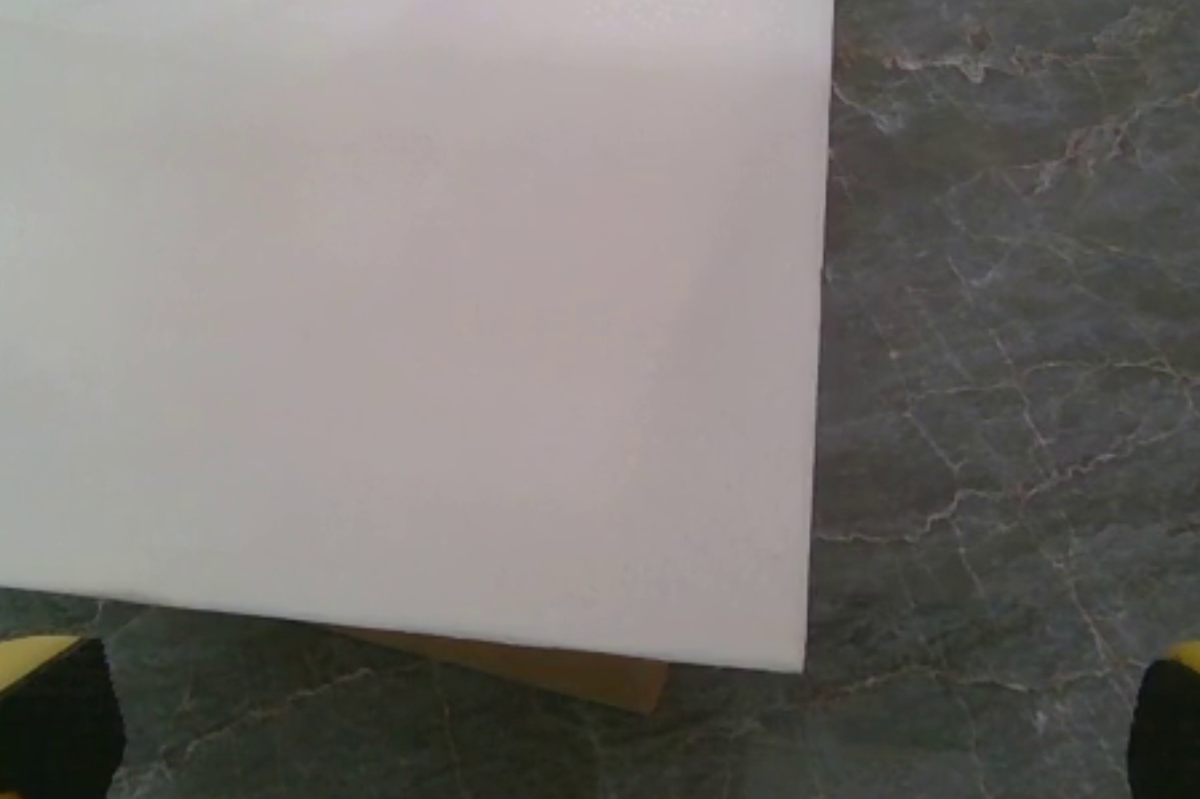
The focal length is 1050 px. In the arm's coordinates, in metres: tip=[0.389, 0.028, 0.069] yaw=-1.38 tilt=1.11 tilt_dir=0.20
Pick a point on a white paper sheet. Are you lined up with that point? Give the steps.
White paper sheet: pixel (308, 113)
Spot straight below the gripper: (625, 690)
Offset right in the image ≈ -0.041 m
Offset up in the image ≈ 0.075 m
Image right, in the arm's axes = (cos(yaw), sin(yaw)) = (cos(-1.38), sin(-1.38)) = (0.190, -0.982)
Image up, in the arm's axes = (-sin(yaw), cos(yaw)) = (0.982, 0.190)
Move = offset right × image right + offset up × image up = -0.041 × (0.190, -0.982) + 0.075 × (0.982, 0.190) = (0.066, 0.055) m
Target = tip + move = (0.389, 0.028) + (0.066, 0.055) = (0.455, 0.083) m
Length of the move = √(0.066² + 0.055²) = 0.086 m
Lined up (within 0.02 m)? 0.086 ≥ 0.02, so no
